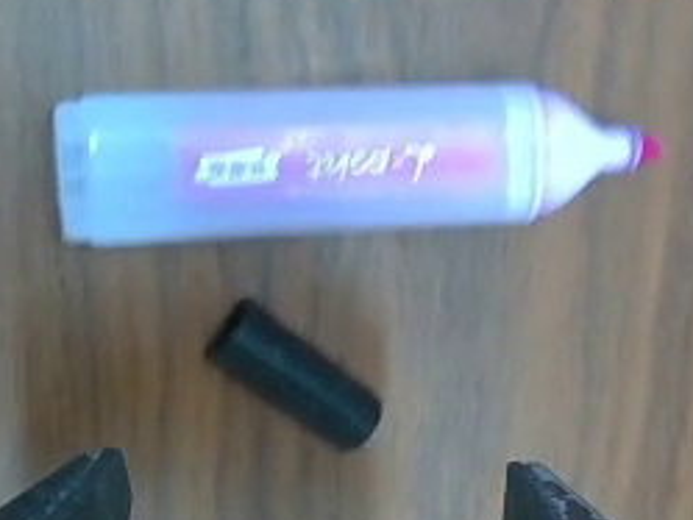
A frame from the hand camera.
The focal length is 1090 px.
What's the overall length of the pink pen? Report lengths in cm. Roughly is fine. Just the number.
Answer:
10
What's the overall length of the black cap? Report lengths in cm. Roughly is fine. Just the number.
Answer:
3
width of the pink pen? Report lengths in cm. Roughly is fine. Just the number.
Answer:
2
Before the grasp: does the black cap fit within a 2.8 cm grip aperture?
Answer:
yes
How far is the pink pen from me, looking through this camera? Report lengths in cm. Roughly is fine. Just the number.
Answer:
17
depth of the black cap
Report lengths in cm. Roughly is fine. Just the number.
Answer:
18
